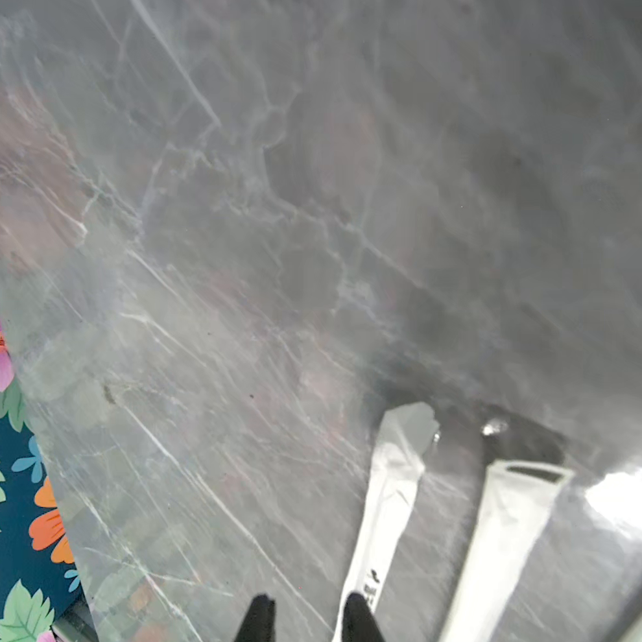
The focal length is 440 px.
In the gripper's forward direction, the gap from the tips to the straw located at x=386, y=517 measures 28 mm.
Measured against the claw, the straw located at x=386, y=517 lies right.
